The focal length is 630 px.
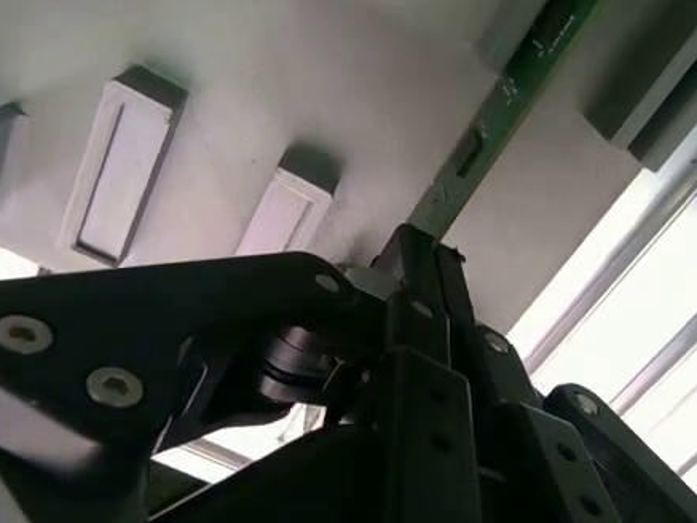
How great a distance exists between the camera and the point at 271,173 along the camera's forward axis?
0.185m

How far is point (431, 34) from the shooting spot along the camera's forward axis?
0.541 ft

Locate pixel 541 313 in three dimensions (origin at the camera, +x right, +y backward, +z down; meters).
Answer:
(0.065, -0.208, 0.017)

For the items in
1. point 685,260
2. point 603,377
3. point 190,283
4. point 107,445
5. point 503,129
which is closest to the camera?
point 107,445

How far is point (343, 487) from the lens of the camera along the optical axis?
0.259ft

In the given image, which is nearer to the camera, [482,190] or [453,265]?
[453,265]

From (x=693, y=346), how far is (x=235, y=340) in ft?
0.573

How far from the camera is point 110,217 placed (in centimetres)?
18.7

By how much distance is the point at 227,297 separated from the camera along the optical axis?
0.333 feet

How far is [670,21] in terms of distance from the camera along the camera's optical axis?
0.493 ft

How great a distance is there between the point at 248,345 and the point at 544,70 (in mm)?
91

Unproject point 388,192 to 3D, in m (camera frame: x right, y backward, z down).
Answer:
(0.012, -0.186, -0.020)

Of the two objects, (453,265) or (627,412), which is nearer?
(453,265)

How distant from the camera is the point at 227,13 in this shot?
16.6 centimetres

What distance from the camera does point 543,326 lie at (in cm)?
21.0

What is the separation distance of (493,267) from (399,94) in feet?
0.198

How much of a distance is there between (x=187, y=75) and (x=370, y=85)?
0.162 ft

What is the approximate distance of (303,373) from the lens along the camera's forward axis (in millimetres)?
112

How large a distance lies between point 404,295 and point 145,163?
0.298ft

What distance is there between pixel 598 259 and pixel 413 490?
0.147 m

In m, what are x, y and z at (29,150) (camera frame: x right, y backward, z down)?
(-0.093, -0.189, -0.032)

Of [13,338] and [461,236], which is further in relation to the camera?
[461,236]

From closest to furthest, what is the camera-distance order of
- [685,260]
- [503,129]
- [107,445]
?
[107,445]
[503,129]
[685,260]
